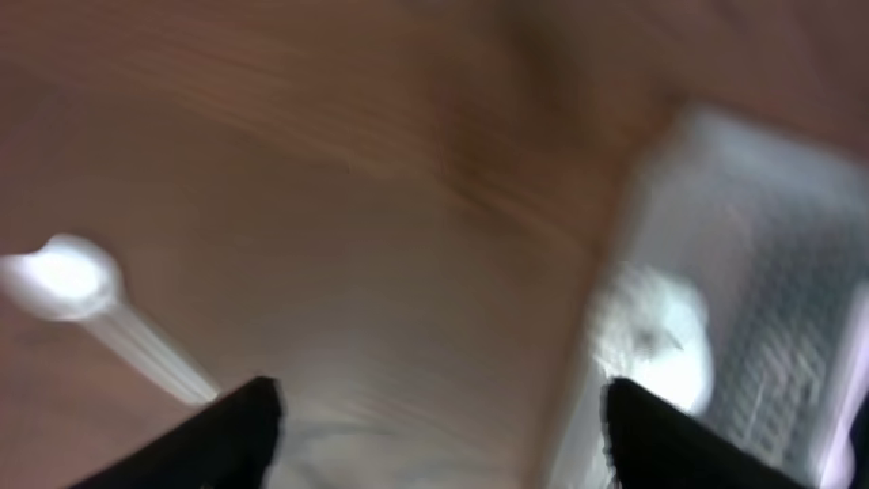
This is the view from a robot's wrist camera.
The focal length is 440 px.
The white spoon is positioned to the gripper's left.
